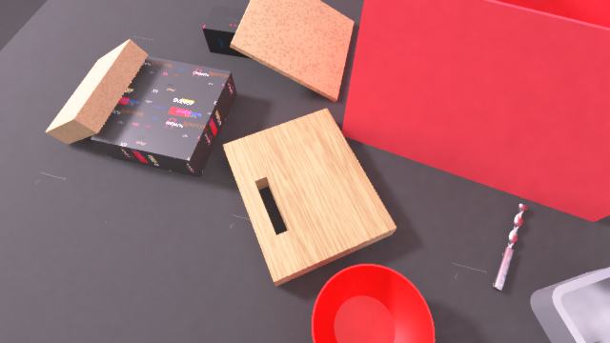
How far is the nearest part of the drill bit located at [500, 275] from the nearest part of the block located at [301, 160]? 9.2 cm
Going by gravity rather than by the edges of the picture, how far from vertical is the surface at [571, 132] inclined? 0°
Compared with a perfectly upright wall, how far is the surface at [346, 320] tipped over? 90°
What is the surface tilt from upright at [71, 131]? 0°
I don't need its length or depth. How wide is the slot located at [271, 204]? 1.2 cm
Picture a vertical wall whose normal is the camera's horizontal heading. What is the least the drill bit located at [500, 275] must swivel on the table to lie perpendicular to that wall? 31°
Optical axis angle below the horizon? 62°
